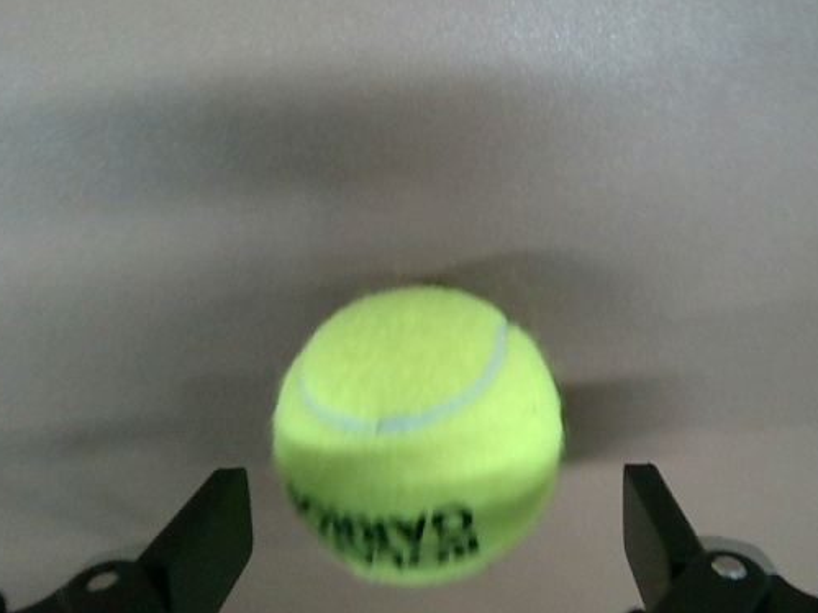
The real-world width of the ball at x=418, y=418 is close to 2.5 inches.
The distance from the camera to the ball at x=418, y=418 is 5.0 inches.
